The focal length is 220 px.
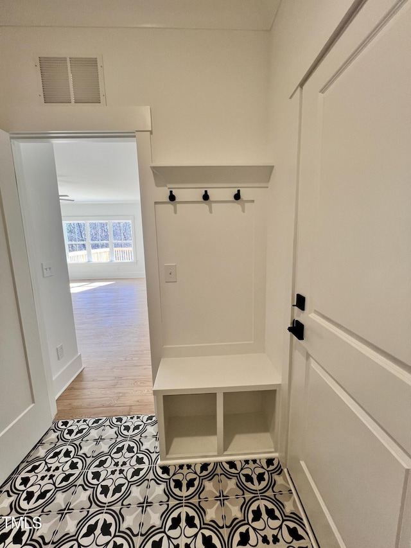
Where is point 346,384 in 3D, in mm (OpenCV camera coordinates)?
(503, 394, 776)

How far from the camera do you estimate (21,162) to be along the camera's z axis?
1.57 meters

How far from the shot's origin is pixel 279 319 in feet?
4.37

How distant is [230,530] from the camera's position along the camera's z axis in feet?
3.42

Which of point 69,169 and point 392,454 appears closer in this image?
point 392,454

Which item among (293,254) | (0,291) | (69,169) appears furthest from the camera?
(69,169)

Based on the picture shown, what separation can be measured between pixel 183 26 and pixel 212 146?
665 mm

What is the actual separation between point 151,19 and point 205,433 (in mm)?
2610

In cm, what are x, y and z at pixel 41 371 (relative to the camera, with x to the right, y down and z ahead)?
(-120, 71, 159)

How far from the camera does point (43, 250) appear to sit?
1.90 m

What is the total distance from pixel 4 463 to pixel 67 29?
2567mm

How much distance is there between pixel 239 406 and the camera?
66.0 inches

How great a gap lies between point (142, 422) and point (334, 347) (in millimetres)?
1576

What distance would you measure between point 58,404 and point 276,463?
6.02ft

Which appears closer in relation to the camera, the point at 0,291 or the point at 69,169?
the point at 0,291

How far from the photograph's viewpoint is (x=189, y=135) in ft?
4.57

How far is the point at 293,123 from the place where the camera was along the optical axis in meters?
1.06

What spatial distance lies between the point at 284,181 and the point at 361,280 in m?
0.72

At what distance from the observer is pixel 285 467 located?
52.0 inches

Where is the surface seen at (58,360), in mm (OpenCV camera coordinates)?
(-1409, 829, 2080)

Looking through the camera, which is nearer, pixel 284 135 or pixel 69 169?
pixel 284 135

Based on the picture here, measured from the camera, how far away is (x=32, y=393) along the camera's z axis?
1512mm

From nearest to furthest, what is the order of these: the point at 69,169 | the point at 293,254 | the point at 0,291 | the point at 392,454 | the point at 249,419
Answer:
the point at 392,454 < the point at 293,254 < the point at 0,291 < the point at 249,419 < the point at 69,169
